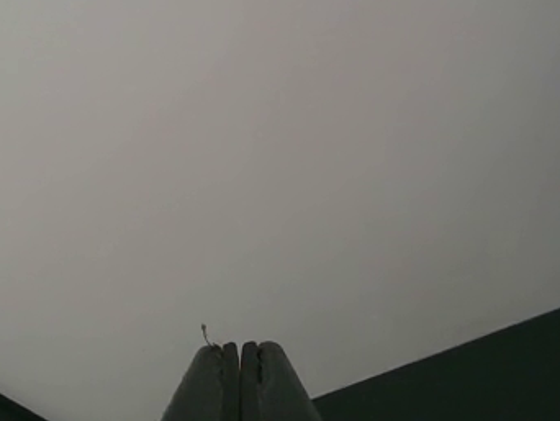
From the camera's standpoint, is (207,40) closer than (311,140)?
Yes

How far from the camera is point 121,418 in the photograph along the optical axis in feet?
3.013

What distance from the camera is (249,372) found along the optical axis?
0.084 metres

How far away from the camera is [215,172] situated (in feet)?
1.866

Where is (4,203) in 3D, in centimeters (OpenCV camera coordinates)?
(-28.1, -0.6, 63.2)

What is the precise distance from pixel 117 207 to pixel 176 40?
0.669 ft

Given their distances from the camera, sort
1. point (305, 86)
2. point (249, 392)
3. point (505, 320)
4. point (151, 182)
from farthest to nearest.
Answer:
point (505, 320) > point (151, 182) > point (305, 86) > point (249, 392)

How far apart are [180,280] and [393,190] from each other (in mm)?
253

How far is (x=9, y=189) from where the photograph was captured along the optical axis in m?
0.616

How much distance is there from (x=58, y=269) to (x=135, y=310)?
99mm

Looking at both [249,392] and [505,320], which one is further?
[505,320]

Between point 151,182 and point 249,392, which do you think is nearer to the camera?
point 249,392

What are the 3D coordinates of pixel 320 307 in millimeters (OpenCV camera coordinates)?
(40, 99, 683)

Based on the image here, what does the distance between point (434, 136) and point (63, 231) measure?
381mm

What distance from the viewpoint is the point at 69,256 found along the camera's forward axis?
67.9 centimetres

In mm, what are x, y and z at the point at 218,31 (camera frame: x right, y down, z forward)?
(-46, -133, 469)

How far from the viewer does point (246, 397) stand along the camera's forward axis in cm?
7.6

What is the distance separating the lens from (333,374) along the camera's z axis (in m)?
0.768

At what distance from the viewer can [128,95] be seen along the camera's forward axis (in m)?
0.519

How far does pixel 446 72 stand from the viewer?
1.554ft

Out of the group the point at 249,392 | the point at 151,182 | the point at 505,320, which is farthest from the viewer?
the point at 505,320

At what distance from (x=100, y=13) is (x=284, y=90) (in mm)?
153

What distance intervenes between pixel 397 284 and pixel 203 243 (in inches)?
7.56
